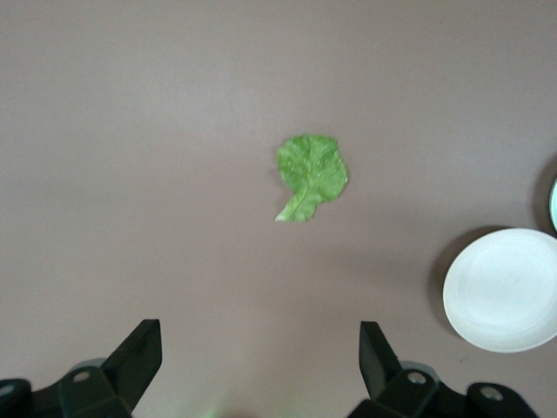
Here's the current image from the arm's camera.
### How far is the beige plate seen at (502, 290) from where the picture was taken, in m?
approx. 0.592 metres

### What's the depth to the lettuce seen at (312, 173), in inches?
approx. 23.2 inches

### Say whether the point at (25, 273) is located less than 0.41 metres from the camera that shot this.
no

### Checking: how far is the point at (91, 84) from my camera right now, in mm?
approx. 602 millimetres

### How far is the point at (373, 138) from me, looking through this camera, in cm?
approx. 57.8 centimetres

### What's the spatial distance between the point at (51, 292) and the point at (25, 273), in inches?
approx. 2.6 inches

